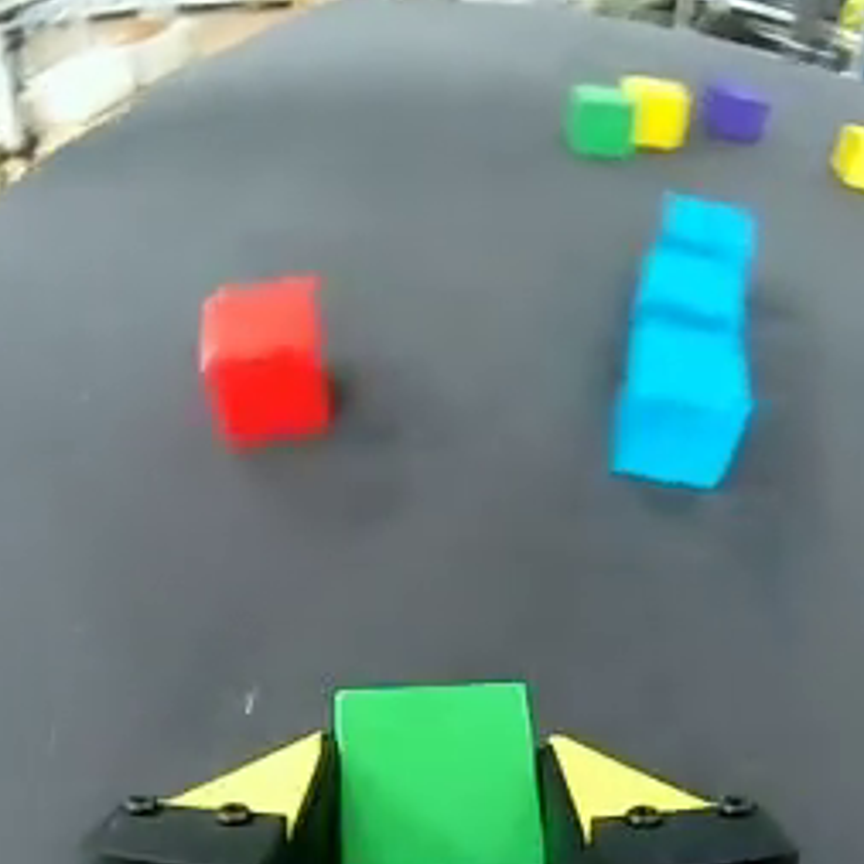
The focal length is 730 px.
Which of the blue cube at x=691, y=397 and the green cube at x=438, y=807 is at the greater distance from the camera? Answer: the blue cube
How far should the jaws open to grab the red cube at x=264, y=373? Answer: 3.2 centimeters
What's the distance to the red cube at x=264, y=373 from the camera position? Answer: 17.8 centimeters
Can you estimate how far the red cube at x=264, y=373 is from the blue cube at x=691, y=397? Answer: 10.7 centimeters
